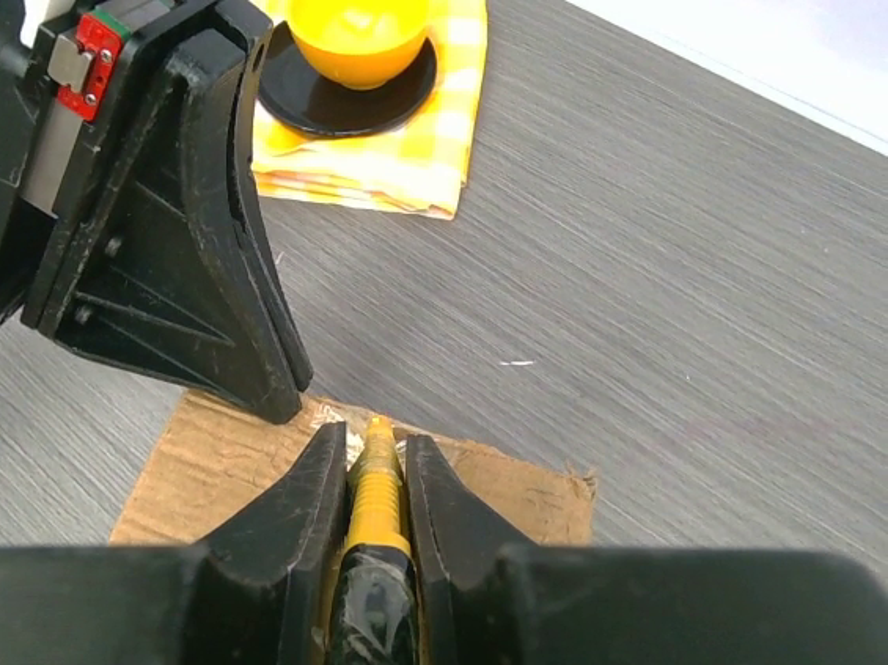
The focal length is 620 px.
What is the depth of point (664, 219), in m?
0.454
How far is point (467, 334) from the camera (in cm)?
42.0
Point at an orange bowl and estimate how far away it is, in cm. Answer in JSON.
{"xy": [359, 51], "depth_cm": 43.5}
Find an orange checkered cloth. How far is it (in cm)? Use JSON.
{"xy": [410, 169], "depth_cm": 45.4}
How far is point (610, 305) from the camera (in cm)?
42.6
